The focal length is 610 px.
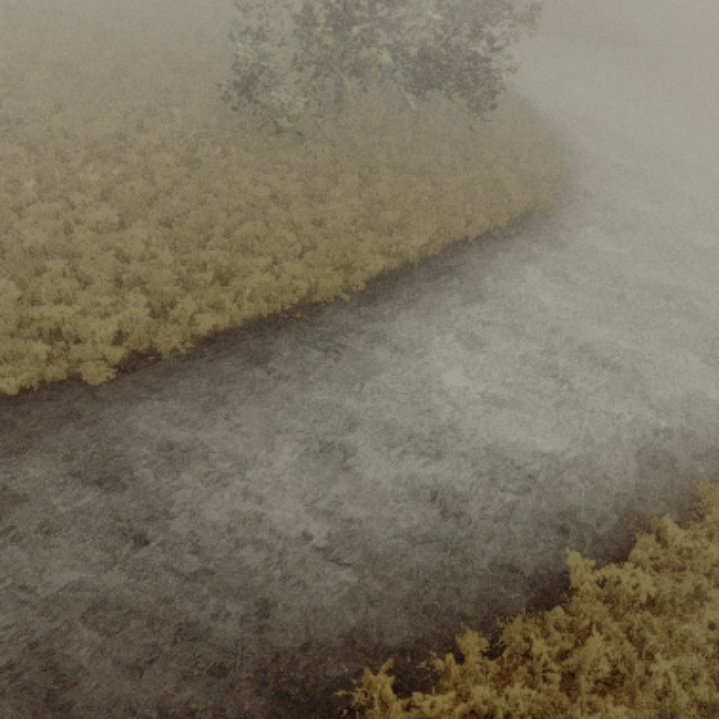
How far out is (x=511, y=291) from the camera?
17.2m

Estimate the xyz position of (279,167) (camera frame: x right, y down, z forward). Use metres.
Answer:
(-2.53, -6.32, 19.79)

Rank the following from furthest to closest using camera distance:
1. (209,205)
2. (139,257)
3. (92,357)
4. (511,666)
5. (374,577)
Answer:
(209,205) > (139,257) > (92,357) > (374,577) > (511,666)

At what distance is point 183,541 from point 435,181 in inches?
588

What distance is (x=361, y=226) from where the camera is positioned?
18.0 meters

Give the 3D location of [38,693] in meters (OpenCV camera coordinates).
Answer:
(-3.74, 3.92, 8.80)

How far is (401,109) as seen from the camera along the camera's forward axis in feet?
82.5

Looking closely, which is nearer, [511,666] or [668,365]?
[511,666]

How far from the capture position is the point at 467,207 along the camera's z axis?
1990 centimetres

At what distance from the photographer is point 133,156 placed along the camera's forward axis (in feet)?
60.1

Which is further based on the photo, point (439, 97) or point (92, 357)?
point (439, 97)

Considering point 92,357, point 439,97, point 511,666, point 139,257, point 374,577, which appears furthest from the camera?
point 439,97

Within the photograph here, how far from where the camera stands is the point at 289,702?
8.92 metres

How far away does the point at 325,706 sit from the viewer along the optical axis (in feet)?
29.2

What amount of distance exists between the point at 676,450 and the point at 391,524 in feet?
22.7

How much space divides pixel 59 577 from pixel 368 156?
15943 millimetres

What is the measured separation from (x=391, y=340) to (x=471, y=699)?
7716mm

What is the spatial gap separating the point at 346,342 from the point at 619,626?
7.86 meters

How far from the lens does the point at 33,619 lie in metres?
9.42

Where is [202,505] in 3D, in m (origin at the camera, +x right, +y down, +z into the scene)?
(-2.45, 2.27, 10.94)

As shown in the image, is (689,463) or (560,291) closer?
(689,463)

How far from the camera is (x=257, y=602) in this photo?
985 centimetres
